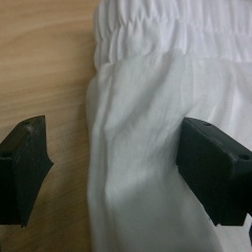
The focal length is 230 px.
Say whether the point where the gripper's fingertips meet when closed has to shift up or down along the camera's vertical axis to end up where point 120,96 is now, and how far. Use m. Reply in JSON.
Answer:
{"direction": "up", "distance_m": 0.020}

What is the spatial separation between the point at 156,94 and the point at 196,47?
0.190 feet

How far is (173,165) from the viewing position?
9.9 cm

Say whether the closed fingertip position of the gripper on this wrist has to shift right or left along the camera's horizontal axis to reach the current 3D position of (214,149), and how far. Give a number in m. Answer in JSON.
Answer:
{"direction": "right", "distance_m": 0.036}

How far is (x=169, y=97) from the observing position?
0.334 ft

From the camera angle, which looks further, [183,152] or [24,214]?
[183,152]

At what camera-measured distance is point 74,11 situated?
0.163m

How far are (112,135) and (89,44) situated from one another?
0.286 ft

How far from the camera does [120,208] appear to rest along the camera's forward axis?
83 mm

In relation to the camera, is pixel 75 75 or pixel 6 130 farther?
pixel 75 75

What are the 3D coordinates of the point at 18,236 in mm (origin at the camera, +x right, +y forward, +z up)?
(-45, 90, -47)

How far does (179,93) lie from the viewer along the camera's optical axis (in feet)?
0.345

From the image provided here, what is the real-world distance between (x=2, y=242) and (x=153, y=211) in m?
0.063

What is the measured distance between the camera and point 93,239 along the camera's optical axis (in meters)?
0.088

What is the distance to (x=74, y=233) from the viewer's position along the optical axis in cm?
9.9

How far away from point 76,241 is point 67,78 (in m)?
0.089

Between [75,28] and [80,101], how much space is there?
0.196 feet

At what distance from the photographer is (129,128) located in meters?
0.094

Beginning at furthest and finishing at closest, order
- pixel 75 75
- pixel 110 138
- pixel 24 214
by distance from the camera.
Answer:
pixel 75 75, pixel 110 138, pixel 24 214

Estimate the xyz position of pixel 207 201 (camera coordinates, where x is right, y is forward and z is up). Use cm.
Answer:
(2.7, 8.3, -2.6)

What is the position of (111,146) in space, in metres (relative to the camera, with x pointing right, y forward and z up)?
(-0.006, 0.090, -0.008)

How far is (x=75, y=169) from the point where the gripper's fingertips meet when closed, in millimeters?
23

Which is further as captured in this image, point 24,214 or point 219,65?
point 219,65

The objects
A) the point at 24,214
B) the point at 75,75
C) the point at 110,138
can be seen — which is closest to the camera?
the point at 24,214

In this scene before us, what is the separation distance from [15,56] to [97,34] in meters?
0.051

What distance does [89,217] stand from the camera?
0.303 feet

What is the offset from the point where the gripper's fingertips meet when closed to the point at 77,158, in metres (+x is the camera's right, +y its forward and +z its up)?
(-0.018, 0.001, -0.009)
